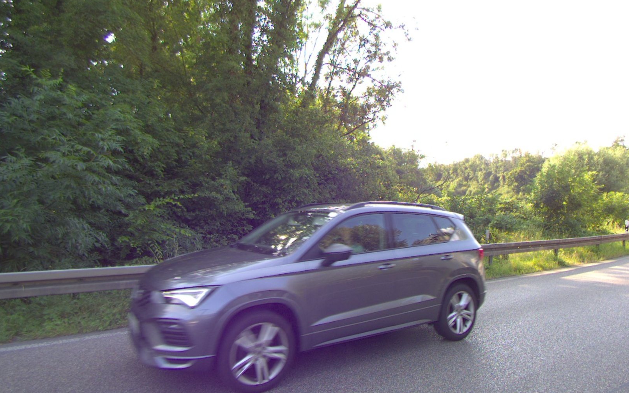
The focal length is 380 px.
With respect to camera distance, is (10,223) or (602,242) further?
(602,242)

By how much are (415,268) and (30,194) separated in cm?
563

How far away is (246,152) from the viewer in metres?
14.2

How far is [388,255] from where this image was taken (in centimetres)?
395

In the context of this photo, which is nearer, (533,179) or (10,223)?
(10,223)

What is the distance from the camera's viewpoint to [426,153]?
2445cm

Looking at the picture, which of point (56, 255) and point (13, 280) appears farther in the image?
point (56, 255)

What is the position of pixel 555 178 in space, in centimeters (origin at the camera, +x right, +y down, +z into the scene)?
(1209, -89, 1905)

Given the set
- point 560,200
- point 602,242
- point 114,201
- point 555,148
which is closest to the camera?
point 114,201

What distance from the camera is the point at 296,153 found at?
15343mm

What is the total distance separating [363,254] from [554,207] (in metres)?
18.8

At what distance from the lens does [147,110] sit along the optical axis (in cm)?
976

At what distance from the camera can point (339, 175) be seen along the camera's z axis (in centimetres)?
1774

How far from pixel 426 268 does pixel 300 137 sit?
14.3m

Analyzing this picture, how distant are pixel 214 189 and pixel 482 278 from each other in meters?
9.55

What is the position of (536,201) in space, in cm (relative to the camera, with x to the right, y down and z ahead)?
(1114, 25, 1902)

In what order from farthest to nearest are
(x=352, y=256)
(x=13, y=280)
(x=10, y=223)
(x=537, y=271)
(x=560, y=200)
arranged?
(x=560, y=200)
(x=537, y=271)
(x=10, y=223)
(x=13, y=280)
(x=352, y=256)

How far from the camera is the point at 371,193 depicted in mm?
19363

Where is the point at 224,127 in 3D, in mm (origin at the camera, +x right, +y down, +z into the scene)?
(-3252, -2386, 14132)

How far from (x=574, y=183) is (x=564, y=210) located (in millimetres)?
1623

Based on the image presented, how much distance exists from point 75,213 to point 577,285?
1040 centimetres

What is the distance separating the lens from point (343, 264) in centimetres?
377

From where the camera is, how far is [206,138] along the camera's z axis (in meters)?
13.9
